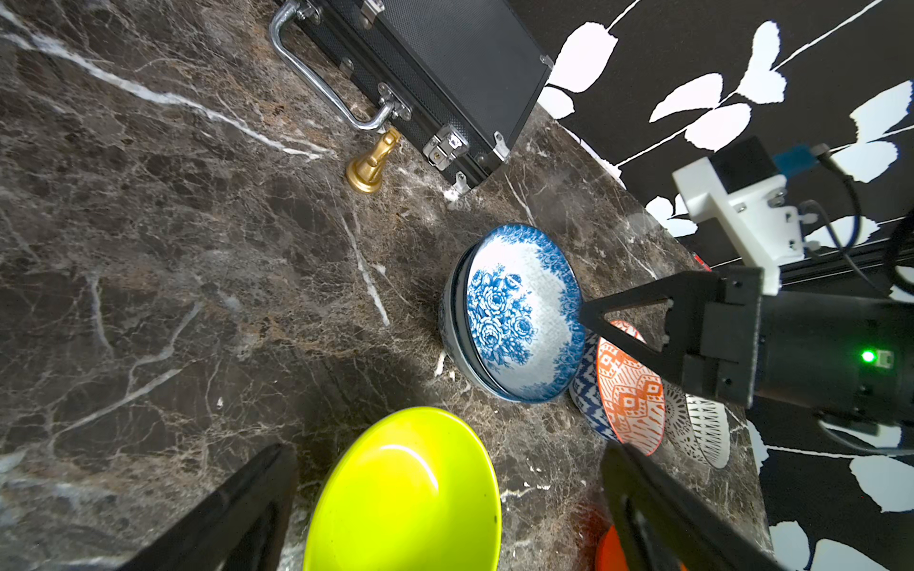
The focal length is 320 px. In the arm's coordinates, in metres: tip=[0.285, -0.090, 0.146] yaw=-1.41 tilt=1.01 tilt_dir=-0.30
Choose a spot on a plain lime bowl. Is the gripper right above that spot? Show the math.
Plain lime bowl: pixel (405, 498)
Spot straight below the gripper: (351, 443)
Offset right in the picture ~ 0.053 m
Offset up in the picture ~ -0.033 m
Picture right, in the arm's axes = (cos(yaw), sin(yaw)) = (cos(-1.41), sin(-1.41)) = (0.160, -0.987)
Picture up, in the arm's axes = (-sin(yaw), cos(yaw)) = (0.987, 0.160)
Move = offset right * picture right + offset up * picture up = 0.053 * (0.160, -0.987) + (-0.033) * (0.987, 0.160) = (-0.024, -0.058) m
Goal = tip + move = (0.285, -0.090) + (-0.024, -0.058) = (0.261, -0.148) m
Distance to move = sqrt((-0.024)**2 + (-0.058)**2) = 0.063 m
Lined up (within 0.02 m)? 0.063 >= 0.02, so no
